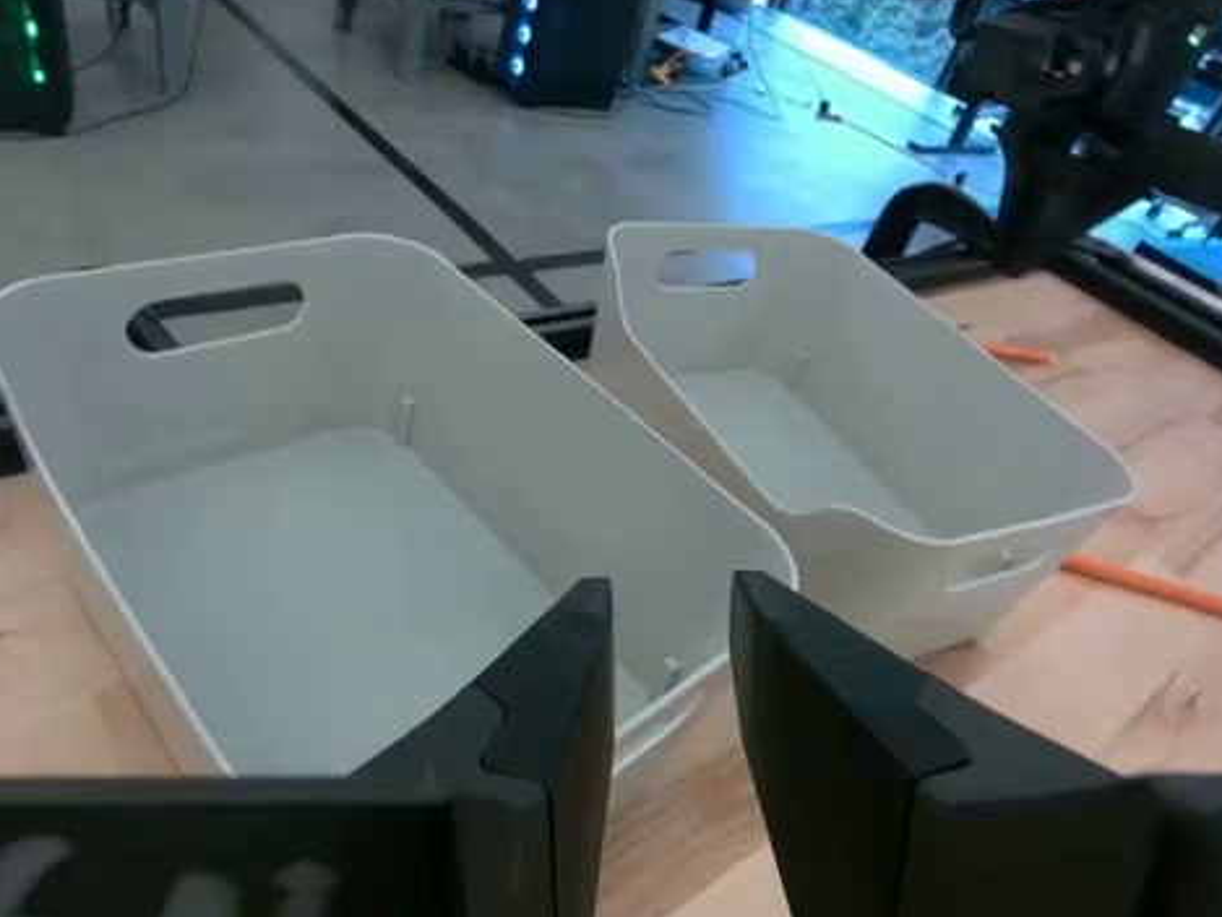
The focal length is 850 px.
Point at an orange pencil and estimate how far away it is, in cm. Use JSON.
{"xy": [1168, 590], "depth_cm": 39.0}
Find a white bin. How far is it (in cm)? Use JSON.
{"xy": [931, 483], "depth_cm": 39.0}
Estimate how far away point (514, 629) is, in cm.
28.0
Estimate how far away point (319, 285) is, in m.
0.288
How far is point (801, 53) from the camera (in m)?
4.593
